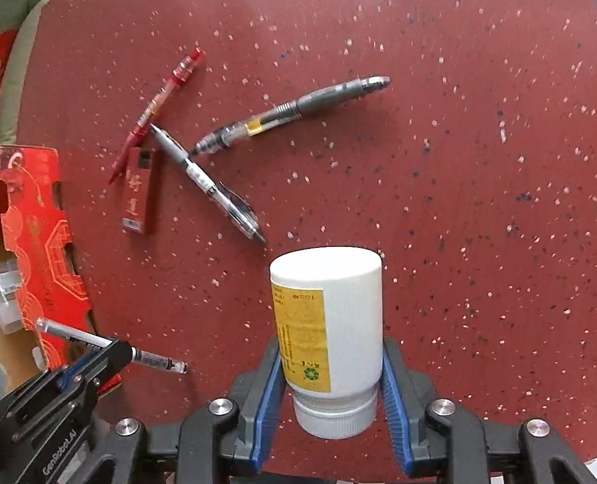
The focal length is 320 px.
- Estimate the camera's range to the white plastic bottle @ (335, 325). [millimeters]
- 86mm
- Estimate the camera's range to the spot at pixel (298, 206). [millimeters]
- 196mm
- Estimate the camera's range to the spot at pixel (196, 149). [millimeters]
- 217mm
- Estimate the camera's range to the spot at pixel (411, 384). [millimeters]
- 83mm
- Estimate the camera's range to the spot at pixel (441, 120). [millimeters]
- 161mm
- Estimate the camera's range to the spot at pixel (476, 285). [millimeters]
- 161mm
